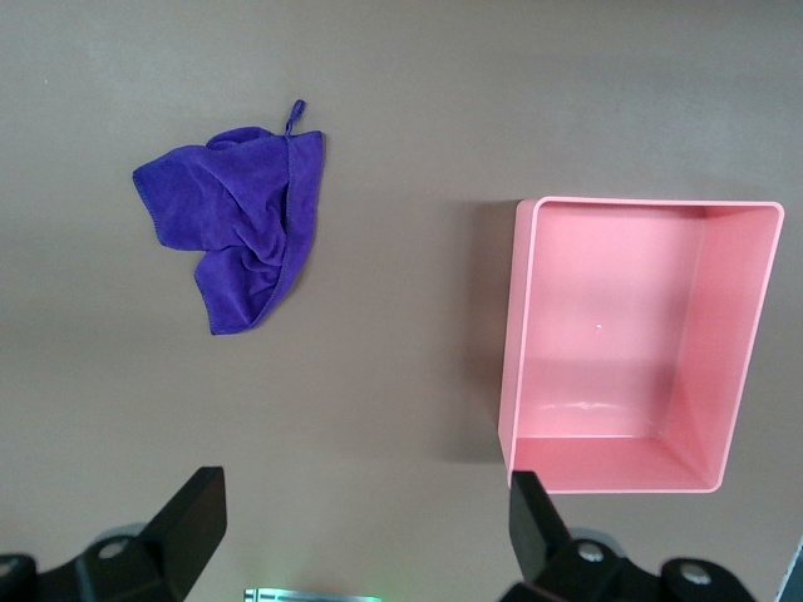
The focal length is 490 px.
> Does the cloth at (239, 226) lie to the left of the gripper? Return a boolean.
True
> In the wrist camera image, which vertical direction is the cloth at (239, 226) from the pink bin at (521, 326)? Reply with down or up.
Up
> Horizontal direction for moving the cloth at (239, 226) to the pink bin at (521, 326)? (left/right)
Right
